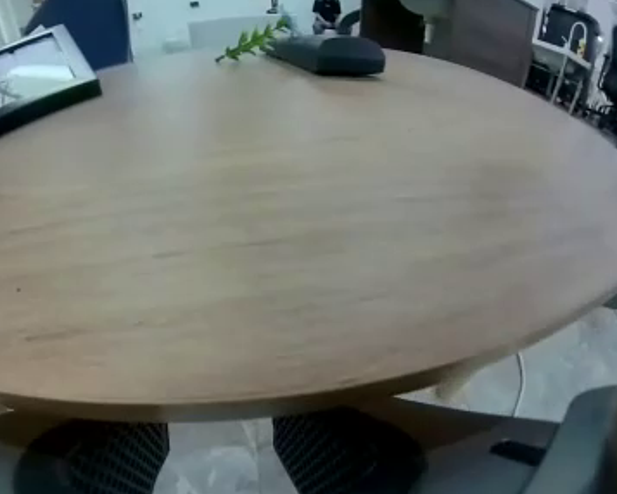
[request] Roughly how far is the dark pouch @ [330, 57] from point [235, 83] in the actual scene? I need it in cm. No need to be exact.
[reply] Estimated: 6 centimetres.
[request] Roughly how far is the tilted dark-framed screen @ [28, 78] from point [268, 462] in the actual scene? I need it in cm. No need to be exact.
[reply] Estimated: 56 centimetres.
[request] Roughly how far is the green sprig @ [258, 42] from point [89, 189] in the actual scene? I need it in cm. No need to be exact.
[reply] Estimated: 22 centimetres.
